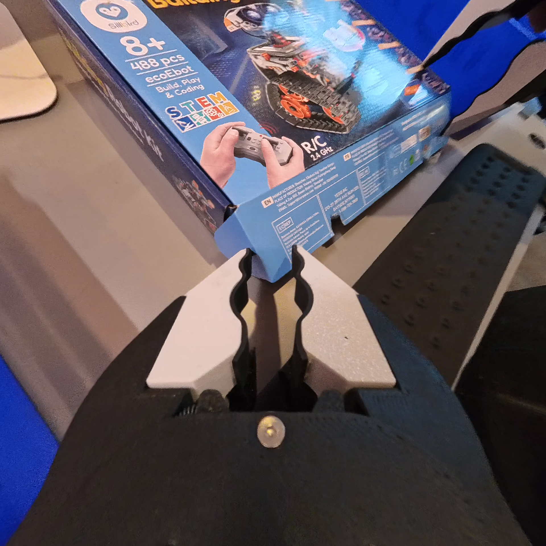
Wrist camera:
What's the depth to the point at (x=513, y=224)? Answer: It's roughly 0.251 meters from the lens.
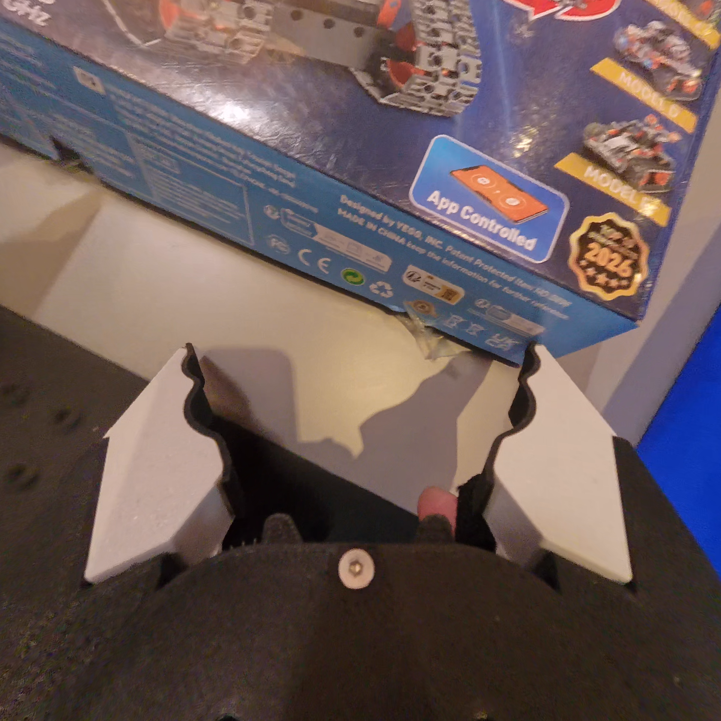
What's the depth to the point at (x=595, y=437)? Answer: It's roughly 0.079 meters from the lens.
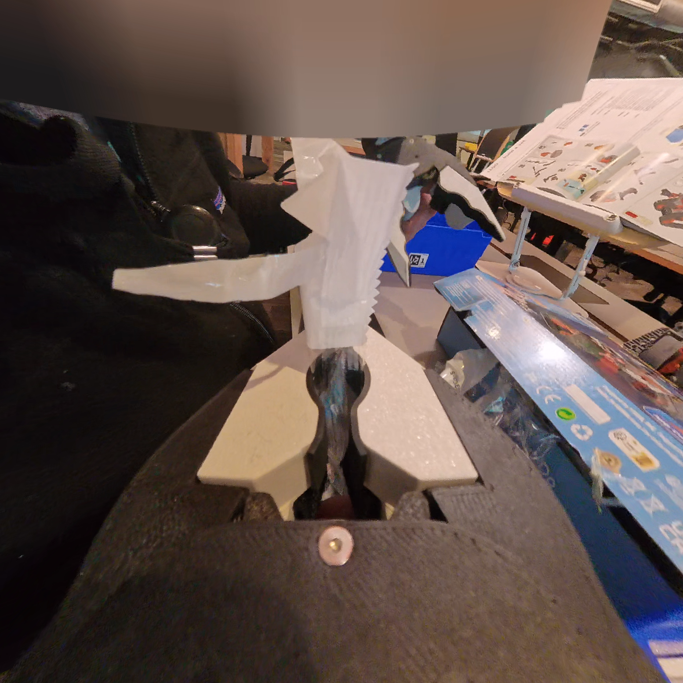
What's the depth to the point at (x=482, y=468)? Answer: It's roughly 0.066 meters from the lens.
